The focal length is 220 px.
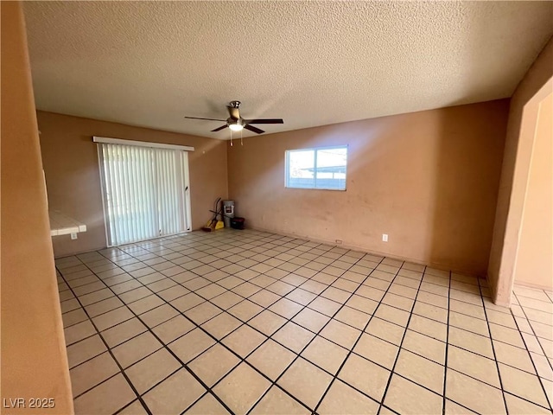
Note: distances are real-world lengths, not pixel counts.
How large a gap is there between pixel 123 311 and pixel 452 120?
14.6ft

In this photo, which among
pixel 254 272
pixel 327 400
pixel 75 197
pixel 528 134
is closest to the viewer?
pixel 327 400

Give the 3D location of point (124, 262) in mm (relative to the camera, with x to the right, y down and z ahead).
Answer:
(-2293, 829, 3377)

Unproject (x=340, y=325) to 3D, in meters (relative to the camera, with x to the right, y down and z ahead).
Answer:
(0.56, 1.05, 1.99)

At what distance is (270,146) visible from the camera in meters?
4.94

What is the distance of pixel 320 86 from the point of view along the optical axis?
7.82 feet

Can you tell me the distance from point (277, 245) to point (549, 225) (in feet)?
11.7

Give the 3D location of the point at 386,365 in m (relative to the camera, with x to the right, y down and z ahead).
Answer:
(0.77, 1.11, 1.57)

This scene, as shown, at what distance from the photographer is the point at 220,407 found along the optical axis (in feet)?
4.20

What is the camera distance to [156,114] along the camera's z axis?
3.43m

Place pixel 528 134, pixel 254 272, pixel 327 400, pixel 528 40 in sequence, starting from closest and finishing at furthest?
1. pixel 327 400
2. pixel 528 40
3. pixel 528 134
4. pixel 254 272

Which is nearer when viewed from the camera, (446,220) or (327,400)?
(327,400)

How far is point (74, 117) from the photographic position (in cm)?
357

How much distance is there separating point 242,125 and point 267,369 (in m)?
2.66

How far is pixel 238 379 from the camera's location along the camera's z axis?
146cm

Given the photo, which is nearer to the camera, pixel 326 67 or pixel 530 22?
pixel 530 22

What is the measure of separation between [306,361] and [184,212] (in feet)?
14.4

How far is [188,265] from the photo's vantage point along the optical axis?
10.7ft

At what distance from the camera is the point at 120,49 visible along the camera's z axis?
172cm

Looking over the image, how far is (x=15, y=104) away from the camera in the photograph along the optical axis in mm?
768

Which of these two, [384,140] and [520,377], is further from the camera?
[384,140]

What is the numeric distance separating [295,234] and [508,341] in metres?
3.35

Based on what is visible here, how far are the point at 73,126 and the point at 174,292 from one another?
10.7 ft
